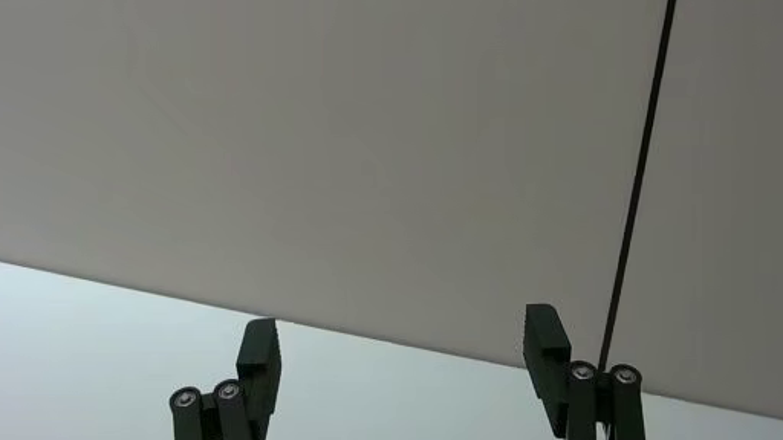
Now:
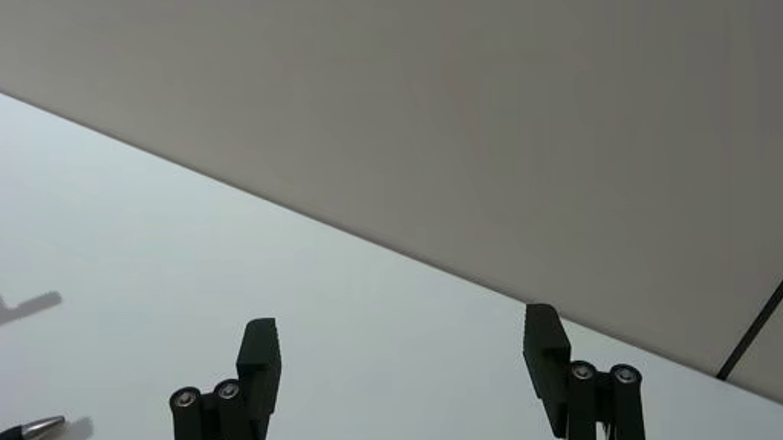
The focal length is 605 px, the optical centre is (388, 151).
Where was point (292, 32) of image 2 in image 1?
[201, 124]
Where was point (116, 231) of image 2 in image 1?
[25, 338]
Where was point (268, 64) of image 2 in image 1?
[179, 158]
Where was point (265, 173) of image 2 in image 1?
[177, 269]
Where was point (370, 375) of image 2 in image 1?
[291, 423]
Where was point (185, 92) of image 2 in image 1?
[99, 200]
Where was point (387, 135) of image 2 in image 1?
[288, 203]
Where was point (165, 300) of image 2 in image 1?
[79, 389]
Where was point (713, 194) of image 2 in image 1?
[551, 198]
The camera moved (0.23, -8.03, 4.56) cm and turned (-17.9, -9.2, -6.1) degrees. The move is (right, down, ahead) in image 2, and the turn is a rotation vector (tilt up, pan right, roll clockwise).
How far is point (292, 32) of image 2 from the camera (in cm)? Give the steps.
Match in image 1: (201, 124)
Lens distortion: small
Corrected for the turn = (201, 124) rotated by (17.9, 9.2, 6.1) degrees = (309, -86)
Disparity in y = -86 − 32 = -118 px
Pixels from centre = -86 − 151 = -237 px
Depth = (focal length × move down − pixels from centre × move ahead) / disparity = (605 × (-8.03) − (-237) × 4.56) / (-118) = (-4858.15 − (-1080.72)) / (-118) = -3777.43 / (-118) = 32.0 cm
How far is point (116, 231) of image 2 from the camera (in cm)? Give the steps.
Match in image 1: (25, 338)
Lens distortion: small
Corrected for the turn = (25, 338) rotated by (17.9, 9.2, 6.1) degrees = (150, 107)
Disparity in y = 107 − 231 = -124 px
Pixels from centre = 107 − 151 = -44 px
Depth = (focal length × move down − pixels from centre × move ahead) / disparity = (605 × (-8.03) − (-44) × 4.56) / (-124) = (-4858.15 − (-200.64)) / (-124) = -4657.51 / (-124) = 37.6 cm
